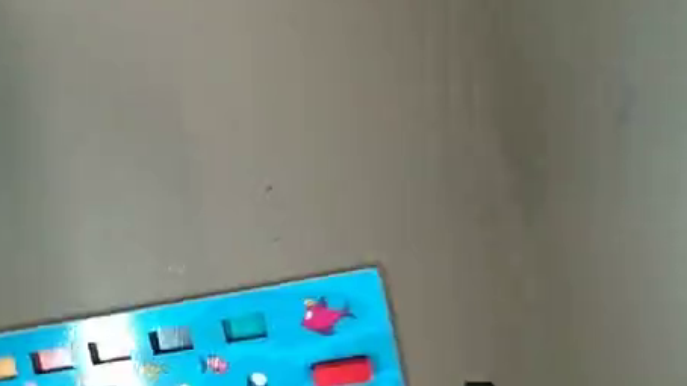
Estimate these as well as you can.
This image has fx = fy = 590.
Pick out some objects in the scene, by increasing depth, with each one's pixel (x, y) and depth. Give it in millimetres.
1. teal rectangular block: [250, 326]; 332 mm
2. red rectangular block: [55, 359]; 347 mm

